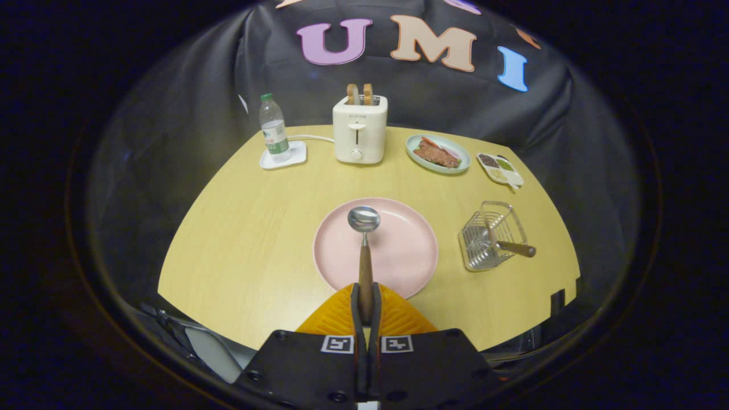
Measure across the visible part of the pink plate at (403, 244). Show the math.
Physical size ≈ 20.5 cm
Edges: (314, 239), (437, 252)
Size in the image = sqrt((437 - 314)^2 + (252 - 239)^2) = 124 px
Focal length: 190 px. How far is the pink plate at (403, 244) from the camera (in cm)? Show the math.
Depth = focal length * physical size / size in the image = 190 * 20.5 / 124 = 31.4 cm
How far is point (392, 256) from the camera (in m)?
0.302
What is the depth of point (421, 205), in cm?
39.2
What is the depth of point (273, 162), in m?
0.452
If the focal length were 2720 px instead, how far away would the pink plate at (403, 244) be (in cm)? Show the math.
Depth = focal length * physical size / size in the image = 2720 * 20.5 / 124 = 449.7 cm
